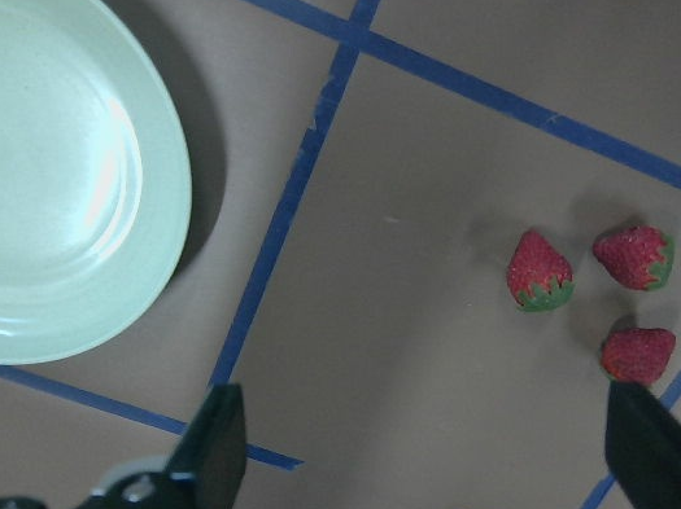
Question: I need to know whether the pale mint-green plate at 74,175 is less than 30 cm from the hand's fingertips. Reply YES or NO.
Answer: YES

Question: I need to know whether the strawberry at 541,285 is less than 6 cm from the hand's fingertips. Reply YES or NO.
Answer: NO

